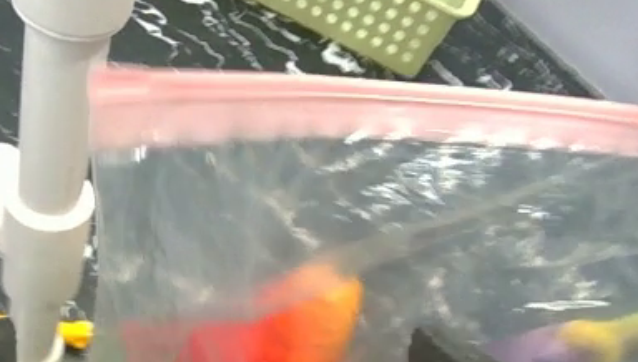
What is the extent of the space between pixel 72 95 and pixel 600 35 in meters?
0.707

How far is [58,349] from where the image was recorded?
1.142 feet

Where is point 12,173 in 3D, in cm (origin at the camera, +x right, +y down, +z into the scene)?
(-11.9, -0.3, 26.7)

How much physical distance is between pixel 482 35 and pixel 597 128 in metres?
0.550

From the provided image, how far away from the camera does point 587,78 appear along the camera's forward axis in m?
0.784

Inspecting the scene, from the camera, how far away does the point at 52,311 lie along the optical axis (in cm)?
30.2

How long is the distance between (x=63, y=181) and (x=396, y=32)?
449mm

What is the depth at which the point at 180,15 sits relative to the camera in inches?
24.69

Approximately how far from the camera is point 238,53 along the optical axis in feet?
2.039

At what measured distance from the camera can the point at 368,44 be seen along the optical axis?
66.3cm

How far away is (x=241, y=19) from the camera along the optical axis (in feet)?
2.137

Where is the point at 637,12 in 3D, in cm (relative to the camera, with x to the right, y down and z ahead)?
(31.0, -16.4, 77.7)

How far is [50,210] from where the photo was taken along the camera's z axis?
25.0cm

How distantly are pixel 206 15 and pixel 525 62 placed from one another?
32.5 centimetres

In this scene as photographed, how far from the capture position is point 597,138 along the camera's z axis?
235 millimetres

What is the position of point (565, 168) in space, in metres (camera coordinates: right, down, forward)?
(0.075, -0.003, 0.235)

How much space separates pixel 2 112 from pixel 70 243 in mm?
276
